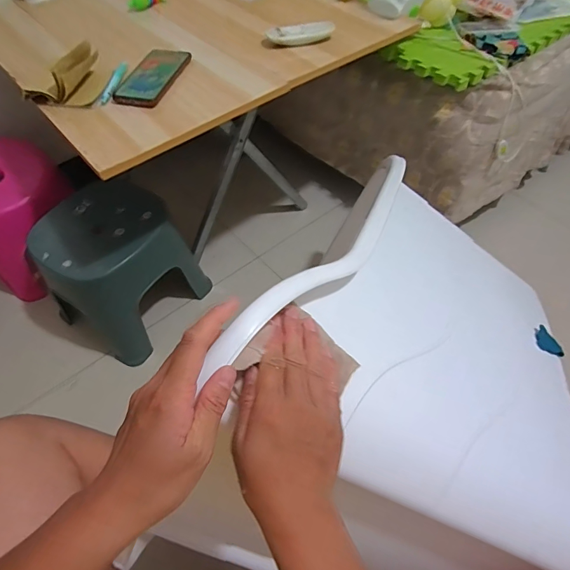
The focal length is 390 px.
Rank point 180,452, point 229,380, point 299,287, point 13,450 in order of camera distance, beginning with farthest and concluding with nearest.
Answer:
1. point 13,450
2. point 299,287
3. point 229,380
4. point 180,452

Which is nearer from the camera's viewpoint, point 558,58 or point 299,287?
point 299,287

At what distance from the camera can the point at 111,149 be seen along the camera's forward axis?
600 mm

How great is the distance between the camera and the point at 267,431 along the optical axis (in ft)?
0.86

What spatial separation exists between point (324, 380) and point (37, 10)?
1105mm

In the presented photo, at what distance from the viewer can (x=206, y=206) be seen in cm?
97.6

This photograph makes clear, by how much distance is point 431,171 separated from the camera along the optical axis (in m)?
0.97

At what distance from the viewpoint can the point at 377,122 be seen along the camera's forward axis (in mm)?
1049

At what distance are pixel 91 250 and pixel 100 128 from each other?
0.841 ft

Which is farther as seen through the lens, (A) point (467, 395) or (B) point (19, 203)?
(B) point (19, 203)

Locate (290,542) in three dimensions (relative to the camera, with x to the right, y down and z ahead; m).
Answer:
(0.003, 0.168, 0.244)

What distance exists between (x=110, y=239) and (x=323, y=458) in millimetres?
704

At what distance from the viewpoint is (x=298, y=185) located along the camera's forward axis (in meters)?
1.34

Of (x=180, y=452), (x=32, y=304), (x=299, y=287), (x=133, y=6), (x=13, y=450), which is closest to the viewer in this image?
(x=180, y=452)

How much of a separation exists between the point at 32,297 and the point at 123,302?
14.48 inches

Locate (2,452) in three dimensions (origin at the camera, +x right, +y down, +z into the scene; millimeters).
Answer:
(-334, 199, 443)

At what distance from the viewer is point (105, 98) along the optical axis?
2.158 ft

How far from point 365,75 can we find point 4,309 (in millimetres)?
1082

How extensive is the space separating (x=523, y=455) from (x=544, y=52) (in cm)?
92.3

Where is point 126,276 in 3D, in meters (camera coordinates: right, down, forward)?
(-0.335, -0.015, 0.822)

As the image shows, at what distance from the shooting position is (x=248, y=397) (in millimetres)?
288

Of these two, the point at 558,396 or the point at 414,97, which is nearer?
the point at 558,396

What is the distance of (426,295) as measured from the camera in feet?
1.91
